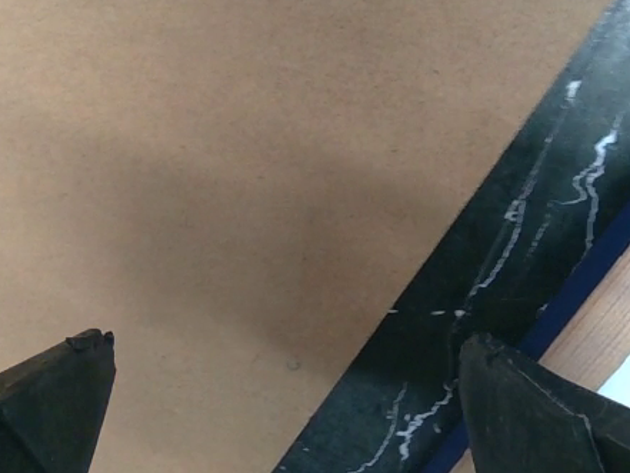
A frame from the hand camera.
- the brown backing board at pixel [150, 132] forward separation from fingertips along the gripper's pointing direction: 4.9 centimetres
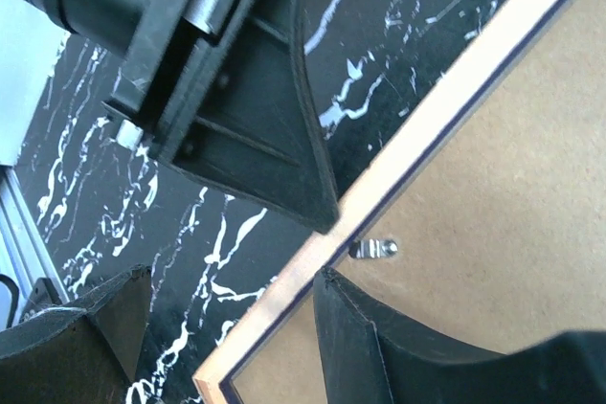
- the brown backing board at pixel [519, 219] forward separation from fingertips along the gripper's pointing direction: 1.4 centimetres
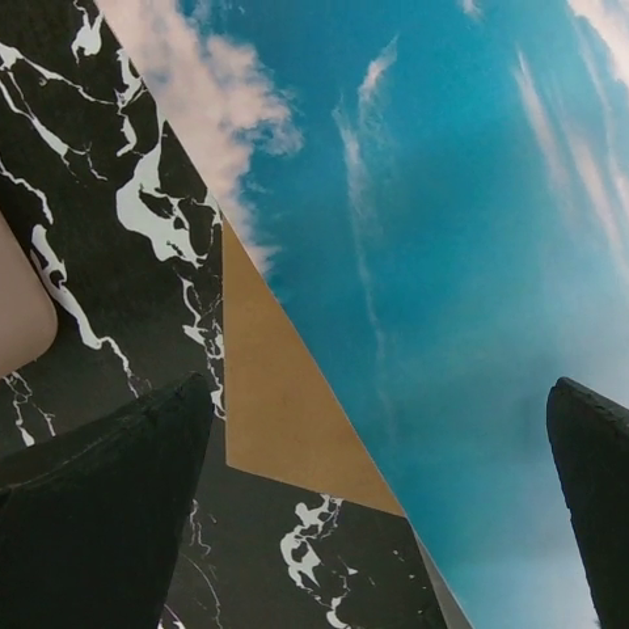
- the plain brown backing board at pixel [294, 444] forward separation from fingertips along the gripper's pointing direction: 2.0 centimetres
